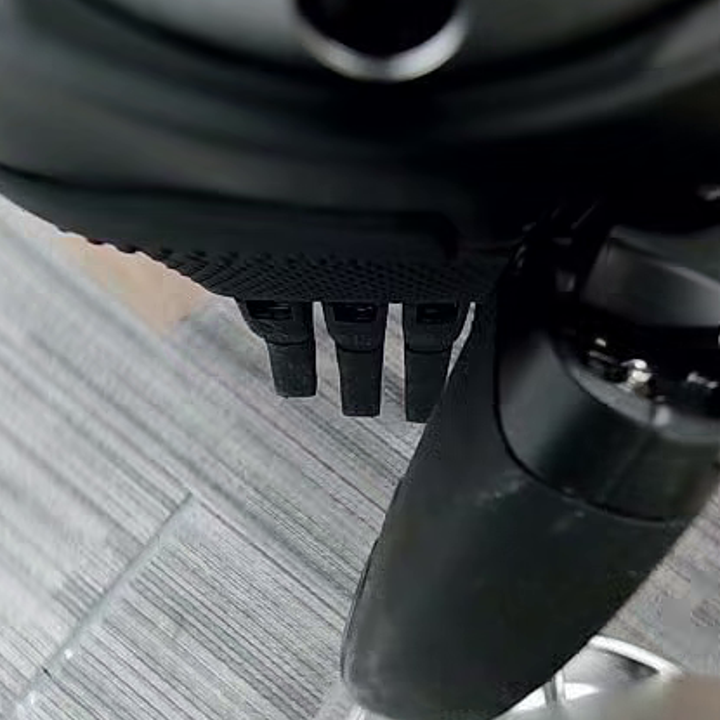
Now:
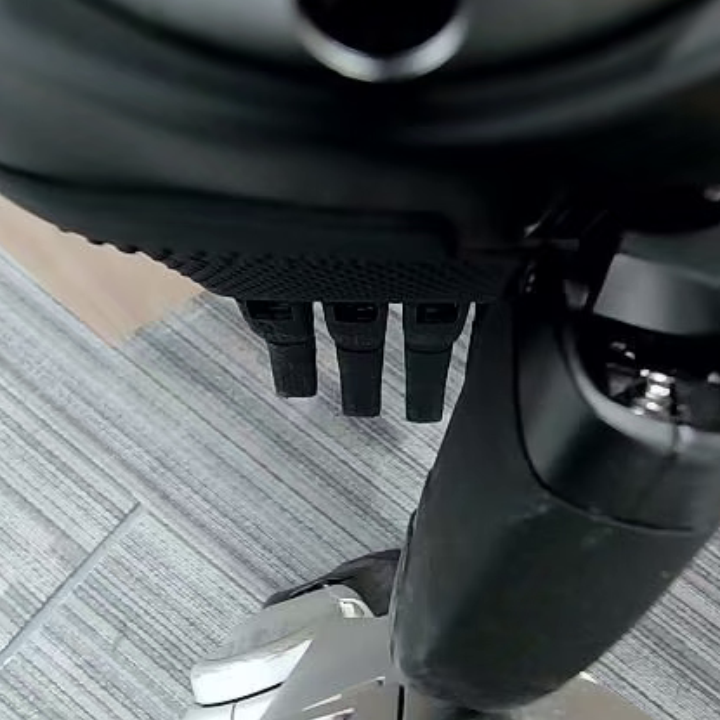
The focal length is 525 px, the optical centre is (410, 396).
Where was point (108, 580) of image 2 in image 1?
[164, 572]
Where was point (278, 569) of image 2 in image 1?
[332, 562]
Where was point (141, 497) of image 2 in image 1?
[192, 488]
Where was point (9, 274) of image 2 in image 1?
[49, 260]
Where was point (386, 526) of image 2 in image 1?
hidden
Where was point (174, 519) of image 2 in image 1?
[227, 510]
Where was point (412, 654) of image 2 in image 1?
on the gripper
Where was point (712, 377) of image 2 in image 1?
on the gripper
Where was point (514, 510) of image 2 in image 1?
on the gripper
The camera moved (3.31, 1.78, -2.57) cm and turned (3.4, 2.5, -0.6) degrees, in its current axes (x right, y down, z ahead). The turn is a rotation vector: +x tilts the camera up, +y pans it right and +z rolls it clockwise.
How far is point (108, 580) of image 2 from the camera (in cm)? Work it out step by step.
In image 1: (164, 572)
Lens distortion: small
Without the rotation = (164, 572) rotated by (-3.4, -2.5, 0.6) degrees = (127, 609)
Disparity in y = 609 − 580 = 29 px
Pixels from centre = 609 − 396 = 213 px
Depth = (focal length × move down − pixels from centre × move ahead) ÷ disparity = (525 × 1.78 − 213 × (-2.57)) ÷ 29 = (934.5 − (-547.41)) ÷ 29 = 1481.91 ÷ 29 = 51.1 cm
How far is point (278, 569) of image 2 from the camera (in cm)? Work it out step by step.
In image 1: (332, 562)
Lens distortion: small
Without the rotation = (332, 562) rotated by (-3.4, -2.5, 0.6) degrees = (305, 597)
Disparity in y = 597 − 569 = 28 px
Pixels from centre = 597 − 396 = 201 px
Depth = (focal length × move down − pixels from centre × move ahead) ÷ disparity = (525 × 1.78 − 201 × (-2.57)) ÷ 28 = (934.5 − (-516.57)) ÷ 28 = 1451.07 ÷ 28 = 51.8 cm
